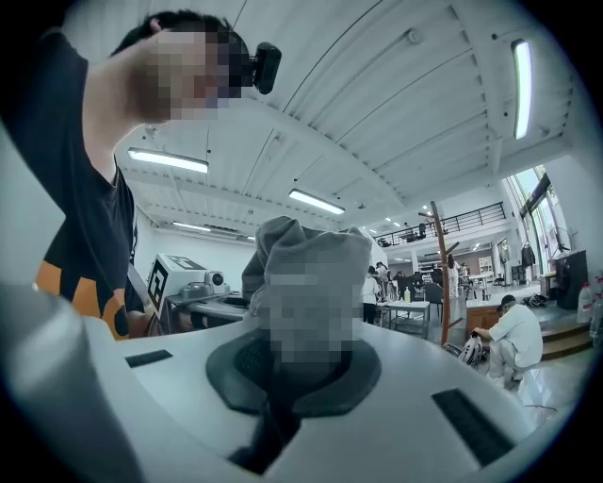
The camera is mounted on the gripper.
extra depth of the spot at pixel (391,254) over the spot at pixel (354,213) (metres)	1.92
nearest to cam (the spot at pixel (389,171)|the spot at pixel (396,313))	spot at pixel (389,171)
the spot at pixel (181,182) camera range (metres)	2.15
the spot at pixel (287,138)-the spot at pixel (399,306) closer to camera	spot at pixel (287,138)
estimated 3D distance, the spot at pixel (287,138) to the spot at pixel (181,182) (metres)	2.24
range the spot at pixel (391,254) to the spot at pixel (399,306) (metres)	3.88
